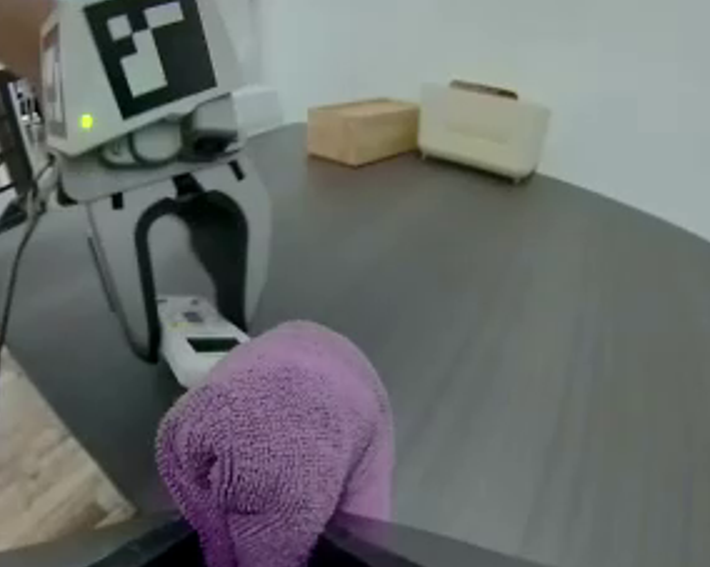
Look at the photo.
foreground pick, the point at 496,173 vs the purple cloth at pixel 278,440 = purple cloth at pixel 278,440
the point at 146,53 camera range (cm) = 13
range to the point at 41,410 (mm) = 902
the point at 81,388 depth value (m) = 0.21
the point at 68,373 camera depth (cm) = 22
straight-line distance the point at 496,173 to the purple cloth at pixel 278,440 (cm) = 70
